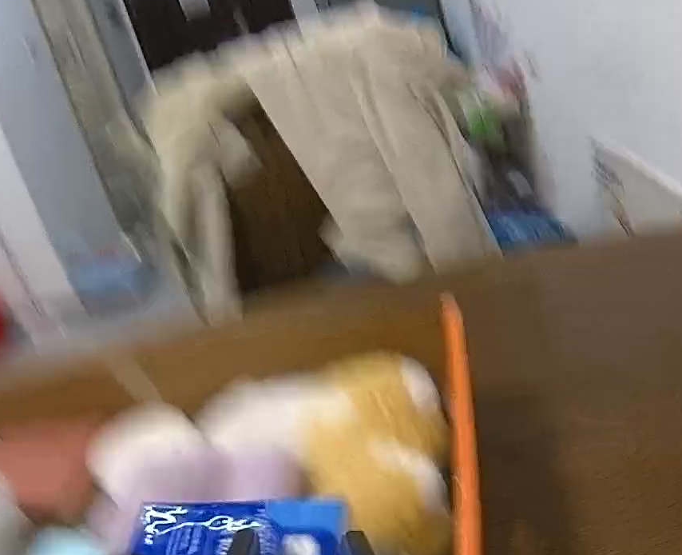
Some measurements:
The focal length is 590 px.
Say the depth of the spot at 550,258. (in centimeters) It's 44.3 centimeters away.
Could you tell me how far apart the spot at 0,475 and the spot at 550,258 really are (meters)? About 0.413 meters, straight-line.
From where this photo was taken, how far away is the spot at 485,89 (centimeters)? That's 177.3 centimeters.
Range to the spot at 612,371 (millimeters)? Roughly 309 millimeters.
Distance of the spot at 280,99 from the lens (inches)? 36.2 inches, roughly.
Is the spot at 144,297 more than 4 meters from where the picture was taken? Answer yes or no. No
